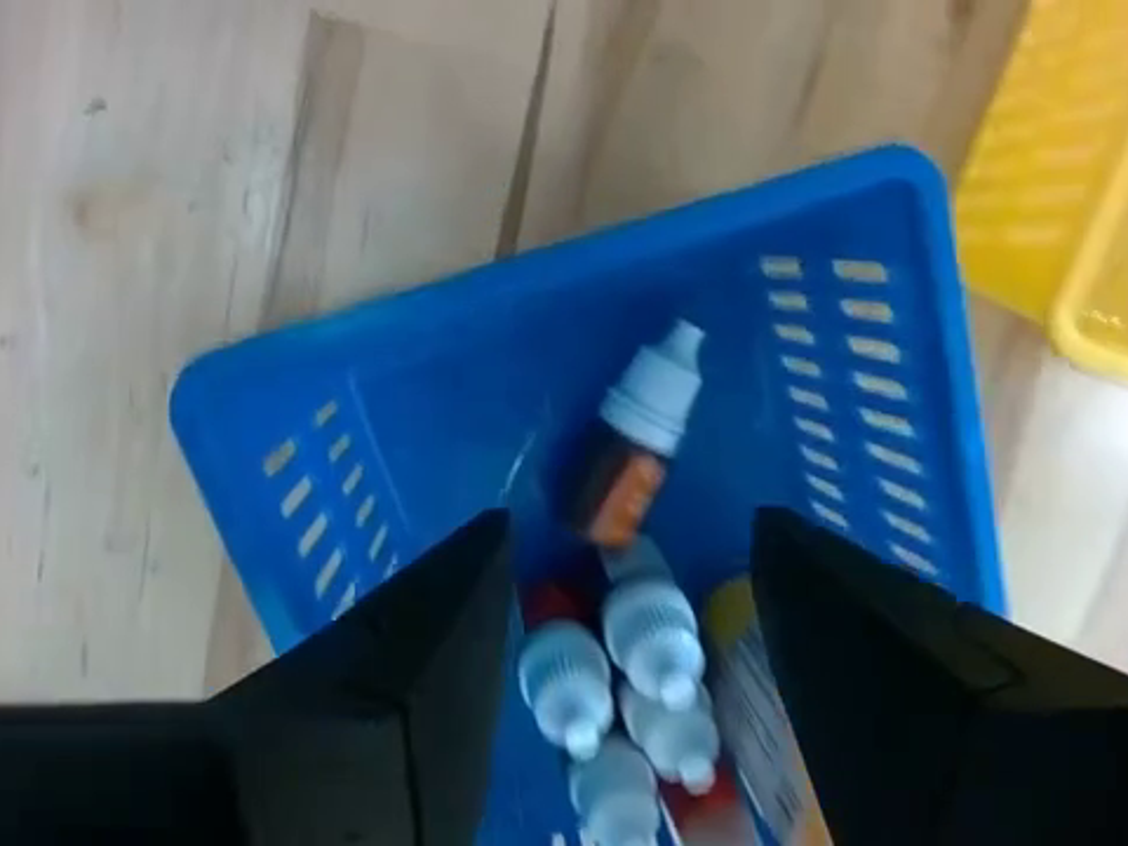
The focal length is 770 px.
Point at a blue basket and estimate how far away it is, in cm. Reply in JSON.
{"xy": [379, 421], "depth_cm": 16.1}
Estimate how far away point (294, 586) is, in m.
0.114
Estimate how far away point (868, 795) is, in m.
0.076
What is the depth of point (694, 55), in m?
0.155
